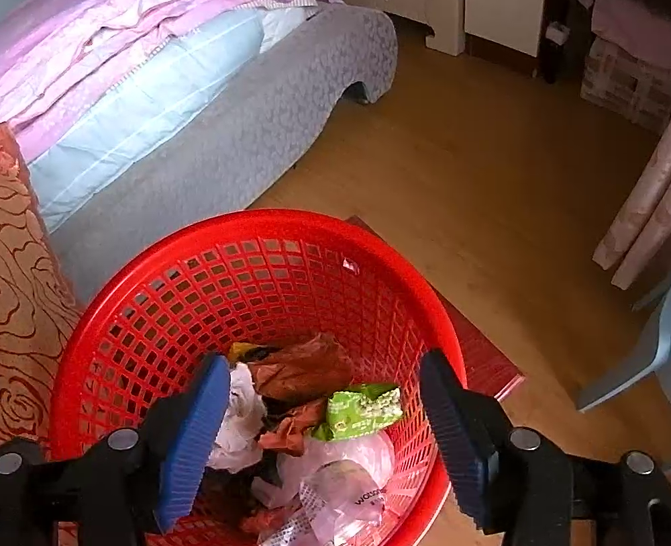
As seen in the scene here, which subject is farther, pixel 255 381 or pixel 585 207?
pixel 585 207

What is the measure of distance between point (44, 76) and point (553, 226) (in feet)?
3.648

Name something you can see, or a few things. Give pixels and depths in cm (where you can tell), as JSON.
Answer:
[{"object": "green snack wrapper", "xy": [363, 409], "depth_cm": 23.0}, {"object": "bed", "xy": [168, 39], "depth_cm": 70.4}, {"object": "table", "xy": [488, 352], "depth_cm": 34.4}, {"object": "clear plastic bag", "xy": [343, 481]}]

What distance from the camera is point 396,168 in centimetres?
101.0

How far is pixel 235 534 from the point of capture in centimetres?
23.6

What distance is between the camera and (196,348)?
0.278 meters

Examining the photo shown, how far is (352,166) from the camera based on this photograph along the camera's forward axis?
40.67 inches

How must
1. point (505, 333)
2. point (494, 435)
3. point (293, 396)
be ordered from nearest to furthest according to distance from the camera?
point (494, 435)
point (293, 396)
point (505, 333)

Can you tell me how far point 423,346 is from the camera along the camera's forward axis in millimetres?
186

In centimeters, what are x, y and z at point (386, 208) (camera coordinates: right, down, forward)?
(11.7, -14.8, 94.4)

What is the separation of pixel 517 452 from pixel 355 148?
3.474ft

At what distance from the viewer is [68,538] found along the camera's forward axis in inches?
5.22

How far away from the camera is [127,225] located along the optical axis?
74.0 cm

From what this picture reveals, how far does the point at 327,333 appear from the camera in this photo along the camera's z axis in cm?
29.2

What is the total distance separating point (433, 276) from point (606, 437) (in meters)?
0.478

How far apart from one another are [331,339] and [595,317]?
669 mm

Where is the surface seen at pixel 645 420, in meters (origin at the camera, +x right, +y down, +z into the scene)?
(0.582, 0.281, 0.577)
